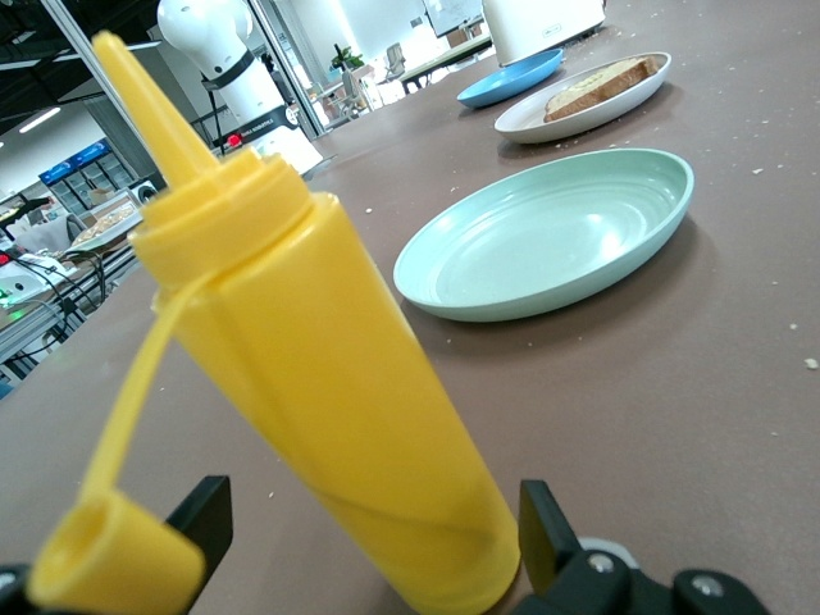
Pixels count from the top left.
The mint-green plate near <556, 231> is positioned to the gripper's right.
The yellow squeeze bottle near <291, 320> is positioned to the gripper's left.
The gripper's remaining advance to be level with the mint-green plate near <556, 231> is 19.3 centimeters.
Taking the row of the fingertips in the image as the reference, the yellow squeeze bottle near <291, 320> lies above it.
